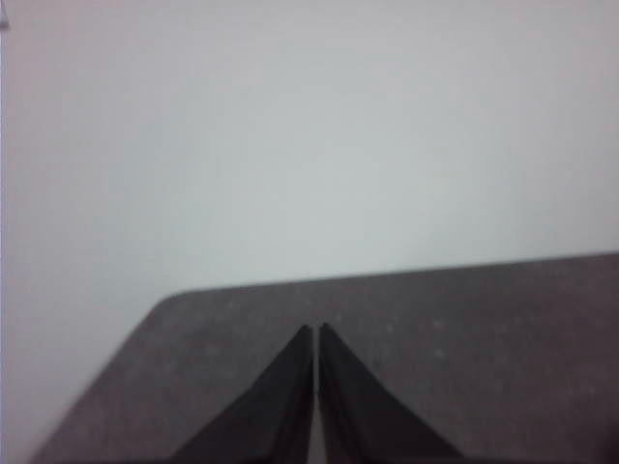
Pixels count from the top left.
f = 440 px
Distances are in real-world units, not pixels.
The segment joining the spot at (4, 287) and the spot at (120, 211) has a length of 9.7 inches.
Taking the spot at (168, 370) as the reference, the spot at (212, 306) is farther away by 6.5 inches.
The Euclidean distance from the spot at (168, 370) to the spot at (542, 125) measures 25.7 inches.
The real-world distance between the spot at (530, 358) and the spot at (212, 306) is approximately 18.0 inches.
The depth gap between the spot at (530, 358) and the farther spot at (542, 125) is 7.9 inches.
